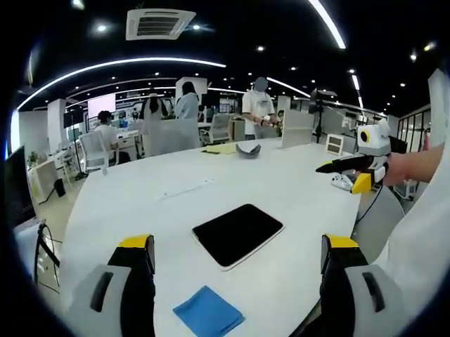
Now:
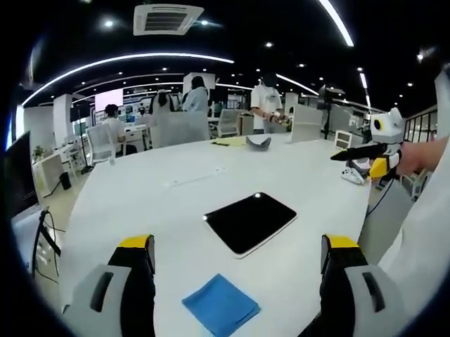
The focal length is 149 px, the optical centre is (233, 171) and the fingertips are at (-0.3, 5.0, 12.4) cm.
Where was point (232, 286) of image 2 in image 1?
[218, 297]
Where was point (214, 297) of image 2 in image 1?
[202, 307]
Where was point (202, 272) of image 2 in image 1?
[190, 282]
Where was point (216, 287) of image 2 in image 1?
[203, 298]
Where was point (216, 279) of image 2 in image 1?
[203, 291]
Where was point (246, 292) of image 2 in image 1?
[231, 303]
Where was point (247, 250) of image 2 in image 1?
[232, 263]
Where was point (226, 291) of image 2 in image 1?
[213, 302]
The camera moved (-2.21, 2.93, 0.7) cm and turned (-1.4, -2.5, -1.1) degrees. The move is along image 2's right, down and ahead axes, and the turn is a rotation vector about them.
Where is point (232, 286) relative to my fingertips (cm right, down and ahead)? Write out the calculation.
In image 1: (218, 297)
Lens distortion: too large to triangulate
Depth by eye ~ 20.6 cm
Right of the camera ~ -0.2 cm
Down from the camera ~ 20.3 cm
Offset = (right, down, depth) - fingertips = (-0.2, 20.3, 20.6) - (-0.3, 5.0, 12.4) = (0.1, 15.3, 8.2) cm
Would the fingertips close on that exact spot? no
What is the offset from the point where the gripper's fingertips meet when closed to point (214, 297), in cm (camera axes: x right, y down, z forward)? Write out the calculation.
In image 1: (202, 307)
Lens distortion: too large to triangulate
Depth by eye ~ 17.9 cm
Right of the camera ~ -3.1 cm
Down from the camera ~ 20.9 cm
Offset = (right, down, depth) - fingertips = (-3.1, 20.9, 17.9) - (-0.3, 5.0, 12.4) = (-2.8, 15.9, 5.5) cm
Would the fingertips close on that exact spot? no
